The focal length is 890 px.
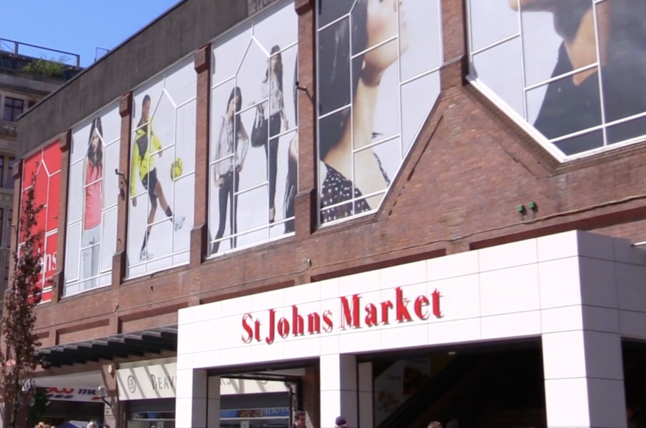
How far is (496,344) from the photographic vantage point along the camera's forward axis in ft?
48.8

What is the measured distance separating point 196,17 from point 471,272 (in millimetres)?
16213

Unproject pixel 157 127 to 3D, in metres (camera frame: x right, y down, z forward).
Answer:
(-5.36, -2.81, 28.82)

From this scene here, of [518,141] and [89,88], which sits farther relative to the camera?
[89,88]

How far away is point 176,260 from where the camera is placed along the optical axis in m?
27.1

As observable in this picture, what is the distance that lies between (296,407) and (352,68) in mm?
8639

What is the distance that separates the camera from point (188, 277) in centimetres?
2610

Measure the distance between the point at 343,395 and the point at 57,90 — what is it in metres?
23.2

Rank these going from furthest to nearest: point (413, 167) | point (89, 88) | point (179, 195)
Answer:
1. point (89, 88)
2. point (179, 195)
3. point (413, 167)

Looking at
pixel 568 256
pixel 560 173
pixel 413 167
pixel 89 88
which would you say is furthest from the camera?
pixel 89 88

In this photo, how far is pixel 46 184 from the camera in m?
35.4

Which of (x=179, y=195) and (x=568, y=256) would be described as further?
(x=179, y=195)

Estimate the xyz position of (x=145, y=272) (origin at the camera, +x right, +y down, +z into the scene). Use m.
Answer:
(-5.68, 1.88, 28.36)

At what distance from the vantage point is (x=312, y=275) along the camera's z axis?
21.7 meters

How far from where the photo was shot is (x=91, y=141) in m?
32.5

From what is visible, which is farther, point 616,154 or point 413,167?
point 413,167

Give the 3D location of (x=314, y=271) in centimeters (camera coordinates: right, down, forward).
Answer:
(-20, 140, 2164)

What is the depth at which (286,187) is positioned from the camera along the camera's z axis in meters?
23.2

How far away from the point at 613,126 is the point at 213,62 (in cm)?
1433

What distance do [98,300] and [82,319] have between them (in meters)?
1.29

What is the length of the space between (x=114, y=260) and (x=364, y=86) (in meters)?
12.5

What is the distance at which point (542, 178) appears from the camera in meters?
16.7

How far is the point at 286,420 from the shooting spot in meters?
23.3
